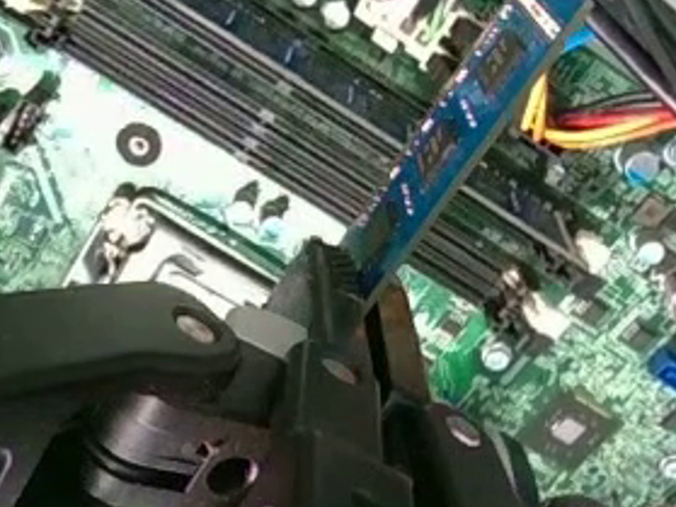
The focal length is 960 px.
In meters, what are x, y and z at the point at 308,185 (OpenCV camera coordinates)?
(-0.008, -0.017, 0.252)

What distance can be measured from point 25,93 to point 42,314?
15.9 cm

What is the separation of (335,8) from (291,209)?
2.21 inches

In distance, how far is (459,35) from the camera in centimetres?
22.4

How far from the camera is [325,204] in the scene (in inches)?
9.95

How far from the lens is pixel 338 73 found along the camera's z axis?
0.230 meters

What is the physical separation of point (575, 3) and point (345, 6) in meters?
0.084

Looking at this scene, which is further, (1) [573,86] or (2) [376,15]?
(1) [573,86]

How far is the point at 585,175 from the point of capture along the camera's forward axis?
0.824ft

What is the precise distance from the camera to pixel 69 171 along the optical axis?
0.256m

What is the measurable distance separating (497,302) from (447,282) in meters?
0.014

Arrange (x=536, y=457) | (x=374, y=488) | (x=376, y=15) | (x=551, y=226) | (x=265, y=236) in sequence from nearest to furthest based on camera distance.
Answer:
1. (x=374, y=488)
2. (x=376, y=15)
3. (x=551, y=226)
4. (x=265, y=236)
5. (x=536, y=457)

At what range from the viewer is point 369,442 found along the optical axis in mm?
113

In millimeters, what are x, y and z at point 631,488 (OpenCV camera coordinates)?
(89, 72, 292)

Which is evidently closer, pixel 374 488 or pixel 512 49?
pixel 374 488

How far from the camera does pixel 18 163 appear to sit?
25.6 centimetres

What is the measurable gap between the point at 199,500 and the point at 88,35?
15.4 cm

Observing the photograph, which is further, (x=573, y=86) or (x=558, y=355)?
(x=558, y=355)

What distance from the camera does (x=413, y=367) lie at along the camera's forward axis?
143 millimetres

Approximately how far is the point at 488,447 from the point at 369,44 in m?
0.134

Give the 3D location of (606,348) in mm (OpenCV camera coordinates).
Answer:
(75, 27, 272)

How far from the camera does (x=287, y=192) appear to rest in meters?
0.256

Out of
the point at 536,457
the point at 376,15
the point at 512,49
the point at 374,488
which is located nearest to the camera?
the point at 374,488
